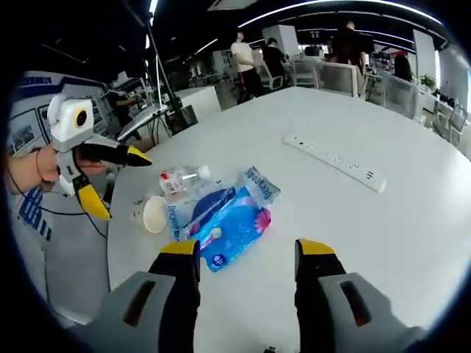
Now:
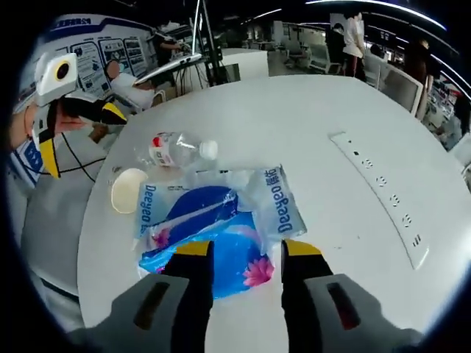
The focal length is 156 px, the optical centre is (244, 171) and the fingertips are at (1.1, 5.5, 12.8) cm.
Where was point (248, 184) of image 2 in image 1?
[237, 182]
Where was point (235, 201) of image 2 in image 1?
[233, 192]
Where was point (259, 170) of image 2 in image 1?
[241, 173]
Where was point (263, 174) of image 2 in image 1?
[244, 174]
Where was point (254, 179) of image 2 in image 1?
[239, 179]
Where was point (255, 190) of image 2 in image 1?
[242, 183]
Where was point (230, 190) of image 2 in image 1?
[226, 189]
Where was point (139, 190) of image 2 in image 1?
[164, 210]
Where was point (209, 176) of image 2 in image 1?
[210, 187]
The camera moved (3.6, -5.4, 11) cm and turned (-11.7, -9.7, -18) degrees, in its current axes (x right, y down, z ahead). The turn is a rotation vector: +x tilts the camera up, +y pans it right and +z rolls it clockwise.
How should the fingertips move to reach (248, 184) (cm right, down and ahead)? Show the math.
Same point in image 1: (237, 182)
Lens distortion: small
Without the rotation = (237, 182) rotated by (11.7, 9.7, 18) degrees = (265, 152)
Shift in y = 152 - 184 = -32 px
Pixels from centre = 152 - 171 = -19 px
Depth = (focal length * move down - pixels from centre * move ahead) / shift = (156 * (-5.4) - (-19) * 11) / (-32) = (-842.4 - (-209)) / (-32) = -633.4 / (-32) = 19.8 cm
Right of the camera = (x - centre x) * depth / focal length = (248 - 244) * 19.8 / 156 = 0.5 cm
Down from the camera = (y - centre y) * depth / focal length = (184 - 171) * 19.8 / 156 = 1.7 cm
From the fingertips = (right, down, depth) - fingertips = (0.5, 1.7, 19.8) - (1.1, 5.5, 12.8) = (-0.6, -3.8, 7.0) cm
Would closing now pinch that exact spot? no
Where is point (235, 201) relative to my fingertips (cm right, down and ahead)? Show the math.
Same point in image 1: (233, 192)
Lens distortion: small
Without the rotation = (233, 192) rotated by (11.7, 9.7, 18) degrees = (258, 160)
Shift in y = 160 - 201 = -41 px
Pixels from centre = 160 - 171 = -11 px
Depth = (focal length * move down - pixels from centre * move ahead) / shift = (156 * (-5.4) - (-11) * 11) / (-41) = (-842.4 - (-121)) / (-41) = -721.4 / (-41) = 17.6 cm
Right of the camera = (x - centre x) * depth / focal length = (235 - 244) * 17.6 / 156 = -1.0 cm
Down from the camera = (y - centre y) * depth / focal length = (201 - 171) * 17.6 / 156 = 3.4 cm
From the fingertips = (right, down, depth) - fingertips = (-1.0, 3.4, 17.6) - (1.1, 5.5, 12.8) = (-2.1, -2.1, 4.8) cm
Would closing now pinch that exact spot? no
